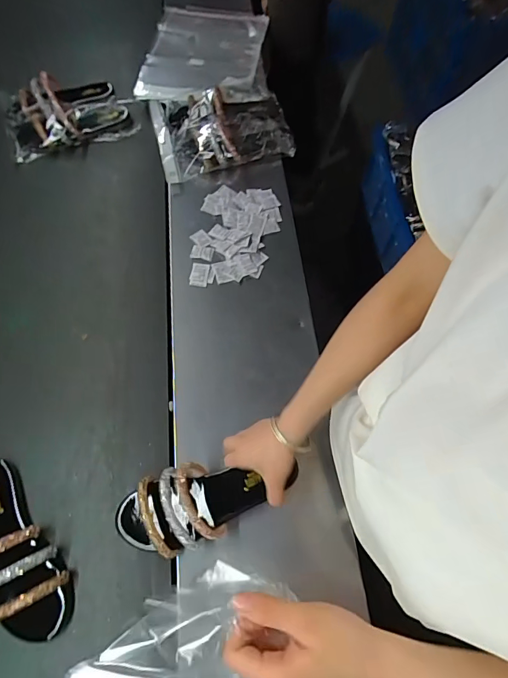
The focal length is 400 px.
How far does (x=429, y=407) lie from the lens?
27.1cm

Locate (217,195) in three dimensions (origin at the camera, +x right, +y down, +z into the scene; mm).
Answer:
(-72, -282, 793)

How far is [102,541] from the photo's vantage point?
0.567 m

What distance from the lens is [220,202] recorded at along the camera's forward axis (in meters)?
0.785

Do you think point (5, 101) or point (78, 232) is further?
point (5, 101)

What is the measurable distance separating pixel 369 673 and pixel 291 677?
0.054m

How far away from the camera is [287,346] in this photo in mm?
660

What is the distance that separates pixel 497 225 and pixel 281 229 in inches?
22.75

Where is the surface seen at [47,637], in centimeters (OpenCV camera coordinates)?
(-26.1, 37.7, 51.1)

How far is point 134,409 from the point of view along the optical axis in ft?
2.123

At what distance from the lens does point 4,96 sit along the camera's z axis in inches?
33.52

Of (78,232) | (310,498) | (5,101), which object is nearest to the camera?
(310,498)

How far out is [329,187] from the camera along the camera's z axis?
5.270 ft

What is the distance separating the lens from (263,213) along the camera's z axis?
2.536 ft

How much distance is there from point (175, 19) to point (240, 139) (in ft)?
1.721

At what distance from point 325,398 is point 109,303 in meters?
0.455

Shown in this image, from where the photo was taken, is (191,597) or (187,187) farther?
(187,187)

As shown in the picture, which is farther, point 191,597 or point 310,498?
point 310,498

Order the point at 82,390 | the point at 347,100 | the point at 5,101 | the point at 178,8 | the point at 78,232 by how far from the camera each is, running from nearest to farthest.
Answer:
the point at 82,390
the point at 78,232
the point at 5,101
the point at 178,8
the point at 347,100

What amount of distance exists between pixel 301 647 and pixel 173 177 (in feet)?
2.594

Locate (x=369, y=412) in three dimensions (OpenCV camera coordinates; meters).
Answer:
(0.118, 0.076, 0.415)

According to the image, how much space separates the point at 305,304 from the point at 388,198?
61.0 centimetres

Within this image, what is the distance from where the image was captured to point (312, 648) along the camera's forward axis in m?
0.282
